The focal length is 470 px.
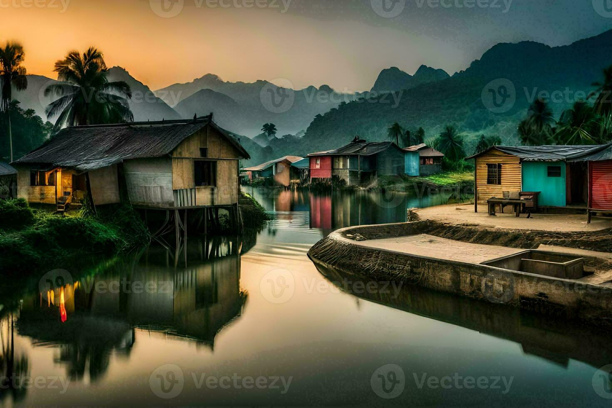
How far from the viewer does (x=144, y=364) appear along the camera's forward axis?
9.50m

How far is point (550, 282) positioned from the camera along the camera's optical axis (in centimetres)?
1036

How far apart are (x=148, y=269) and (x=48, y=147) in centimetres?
1232

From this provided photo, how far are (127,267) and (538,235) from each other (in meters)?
14.4

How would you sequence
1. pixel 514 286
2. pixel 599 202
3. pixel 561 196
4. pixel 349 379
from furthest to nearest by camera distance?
pixel 561 196 > pixel 599 202 > pixel 514 286 > pixel 349 379

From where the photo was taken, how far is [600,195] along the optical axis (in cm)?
1698

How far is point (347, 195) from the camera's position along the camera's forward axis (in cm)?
5128

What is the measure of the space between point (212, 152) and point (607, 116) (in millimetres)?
34156

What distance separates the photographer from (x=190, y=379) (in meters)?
8.84

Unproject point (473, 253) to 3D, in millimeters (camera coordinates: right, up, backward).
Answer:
(5110, -1521, -14484)

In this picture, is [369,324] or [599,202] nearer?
[369,324]

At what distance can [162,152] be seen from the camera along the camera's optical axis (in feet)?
67.4

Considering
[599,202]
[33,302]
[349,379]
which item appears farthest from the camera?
[599,202]

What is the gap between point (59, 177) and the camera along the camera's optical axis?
72.7 feet

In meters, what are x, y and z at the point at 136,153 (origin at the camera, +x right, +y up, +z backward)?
(-7.78, 2.32, -21.73)

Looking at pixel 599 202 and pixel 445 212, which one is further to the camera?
pixel 445 212

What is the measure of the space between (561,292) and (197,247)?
15804 millimetres

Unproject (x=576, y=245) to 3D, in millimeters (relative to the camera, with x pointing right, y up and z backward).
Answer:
(8101, -1254, -14195)

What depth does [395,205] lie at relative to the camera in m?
40.8

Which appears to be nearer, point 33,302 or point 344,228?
point 33,302

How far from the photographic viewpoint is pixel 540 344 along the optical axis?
970 cm

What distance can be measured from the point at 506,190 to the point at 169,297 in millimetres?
17057

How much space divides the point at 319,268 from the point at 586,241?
8510 millimetres
